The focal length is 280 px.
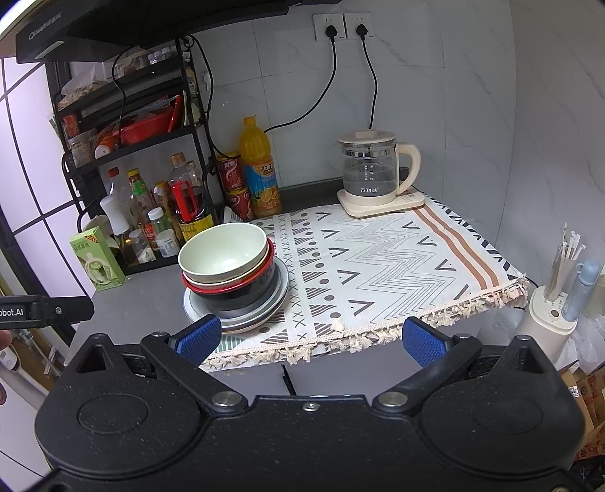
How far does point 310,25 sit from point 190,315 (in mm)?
734

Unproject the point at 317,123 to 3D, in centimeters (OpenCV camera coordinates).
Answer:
(2.1, -35.0, 72.8)

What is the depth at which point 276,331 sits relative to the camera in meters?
0.432

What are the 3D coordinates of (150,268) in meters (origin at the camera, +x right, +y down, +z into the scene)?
(-0.407, 0.050, 0.636)

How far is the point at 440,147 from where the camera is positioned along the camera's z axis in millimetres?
833

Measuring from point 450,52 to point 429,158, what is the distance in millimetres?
383

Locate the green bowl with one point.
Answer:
[223,253]

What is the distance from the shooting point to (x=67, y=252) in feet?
2.529

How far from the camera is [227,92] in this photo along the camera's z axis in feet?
2.065

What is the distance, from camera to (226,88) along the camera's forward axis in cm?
62.3

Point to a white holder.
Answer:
(552, 307)

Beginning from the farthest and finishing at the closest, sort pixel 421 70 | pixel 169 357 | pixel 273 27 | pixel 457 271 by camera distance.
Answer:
pixel 421 70 > pixel 273 27 > pixel 457 271 > pixel 169 357

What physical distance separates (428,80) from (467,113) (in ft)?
0.652

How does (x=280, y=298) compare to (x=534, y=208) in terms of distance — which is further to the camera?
(x=534, y=208)

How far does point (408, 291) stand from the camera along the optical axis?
46.9 centimetres

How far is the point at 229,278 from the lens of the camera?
1.255 ft

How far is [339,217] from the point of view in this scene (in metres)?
0.703

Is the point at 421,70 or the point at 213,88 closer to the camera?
the point at 213,88

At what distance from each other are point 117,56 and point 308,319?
801mm
